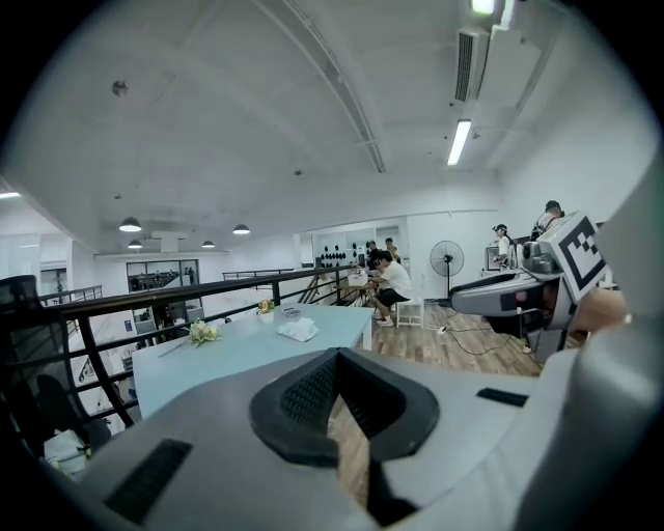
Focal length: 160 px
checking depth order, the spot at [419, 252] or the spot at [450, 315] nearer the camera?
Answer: The spot at [450, 315]
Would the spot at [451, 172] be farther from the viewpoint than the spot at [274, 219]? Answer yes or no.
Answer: No
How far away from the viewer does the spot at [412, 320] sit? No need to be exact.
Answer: 8 feet
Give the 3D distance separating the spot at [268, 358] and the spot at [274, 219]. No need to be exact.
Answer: 16 feet
